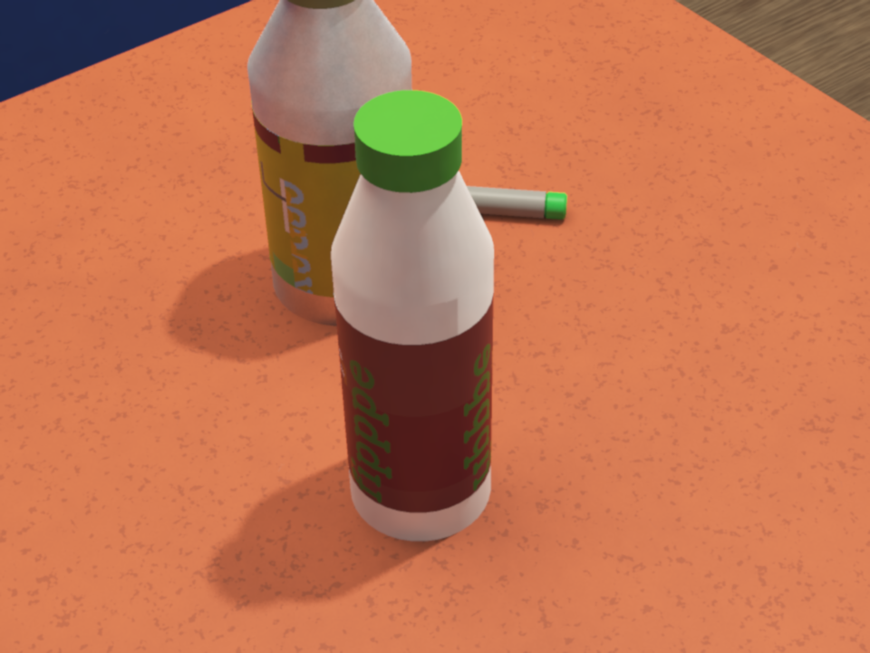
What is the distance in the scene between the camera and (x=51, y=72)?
0.94 m

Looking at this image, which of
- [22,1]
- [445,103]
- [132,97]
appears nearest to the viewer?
[445,103]

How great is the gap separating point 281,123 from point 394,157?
124 millimetres

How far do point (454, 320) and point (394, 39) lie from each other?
13.0cm

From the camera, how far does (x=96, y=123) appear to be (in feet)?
2.28

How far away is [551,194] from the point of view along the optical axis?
63.8 centimetres

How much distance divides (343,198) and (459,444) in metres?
0.11

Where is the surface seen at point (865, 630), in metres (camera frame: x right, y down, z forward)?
(0.136, 0.096, 0.498)

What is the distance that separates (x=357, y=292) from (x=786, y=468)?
0.18m

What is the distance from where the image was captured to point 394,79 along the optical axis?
53.9cm

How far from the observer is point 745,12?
209.1 centimetres

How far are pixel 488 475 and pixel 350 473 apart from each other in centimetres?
4.7

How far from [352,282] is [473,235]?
0.124 feet

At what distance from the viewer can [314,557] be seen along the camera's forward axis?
0.52 m

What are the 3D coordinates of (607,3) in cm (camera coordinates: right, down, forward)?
(8.3, -15.6, 75.7)

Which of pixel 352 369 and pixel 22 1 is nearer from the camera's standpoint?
pixel 352 369

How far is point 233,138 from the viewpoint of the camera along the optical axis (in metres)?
0.69

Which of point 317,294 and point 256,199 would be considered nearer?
point 317,294

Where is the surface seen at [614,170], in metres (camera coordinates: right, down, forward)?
(0.076, -0.066, 0.665)

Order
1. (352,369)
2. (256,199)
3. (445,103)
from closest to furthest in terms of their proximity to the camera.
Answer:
(445,103), (352,369), (256,199)

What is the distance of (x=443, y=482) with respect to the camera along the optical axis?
50.7 centimetres

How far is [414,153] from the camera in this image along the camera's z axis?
42.5 centimetres
